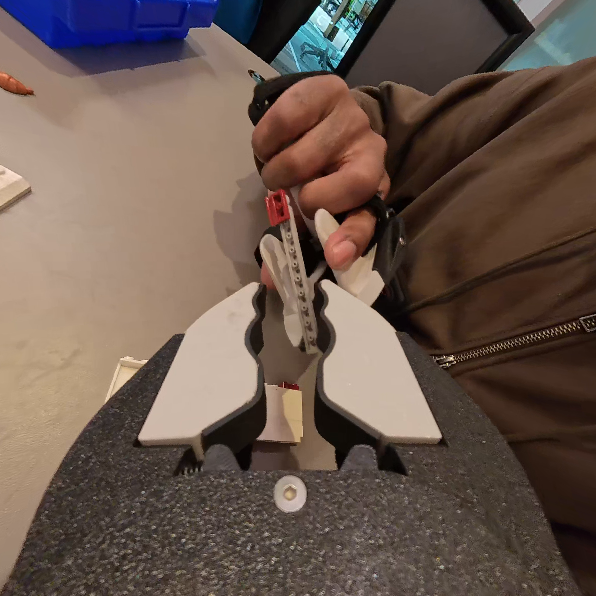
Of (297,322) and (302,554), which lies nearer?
(302,554)

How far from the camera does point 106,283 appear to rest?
0.154 meters

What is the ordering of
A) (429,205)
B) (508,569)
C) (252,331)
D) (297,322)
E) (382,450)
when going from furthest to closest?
(429,205)
(297,322)
(252,331)
(382,450)
(508,569)

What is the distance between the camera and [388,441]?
62 millimetres

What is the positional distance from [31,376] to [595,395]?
0.321 m

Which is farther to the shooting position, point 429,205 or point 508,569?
point 429,205

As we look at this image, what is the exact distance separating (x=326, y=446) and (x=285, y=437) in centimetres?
4.1

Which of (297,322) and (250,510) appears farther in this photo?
(297,322)

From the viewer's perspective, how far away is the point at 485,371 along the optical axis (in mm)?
224

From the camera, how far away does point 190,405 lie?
0.224ft

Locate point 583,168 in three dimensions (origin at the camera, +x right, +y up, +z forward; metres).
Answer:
(0.220, 0.099, 0.221)

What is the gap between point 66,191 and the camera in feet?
0.542

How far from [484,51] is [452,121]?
0.395 meters

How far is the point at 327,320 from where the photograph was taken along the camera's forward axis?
9.9cm

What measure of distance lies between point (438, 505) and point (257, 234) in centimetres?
23.4

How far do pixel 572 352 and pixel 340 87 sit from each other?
23.3cm

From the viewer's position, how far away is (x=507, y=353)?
0.712 feet

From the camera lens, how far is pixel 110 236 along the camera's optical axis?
16.9 cm

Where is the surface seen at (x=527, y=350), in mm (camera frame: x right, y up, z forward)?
(172, -40, 210)

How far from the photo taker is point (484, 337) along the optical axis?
232 millimetres

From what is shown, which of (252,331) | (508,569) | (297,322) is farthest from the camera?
(297,322)

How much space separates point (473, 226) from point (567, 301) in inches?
3.59

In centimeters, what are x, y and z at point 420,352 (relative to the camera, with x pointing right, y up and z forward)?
(3.8, -1.7, 8.7)
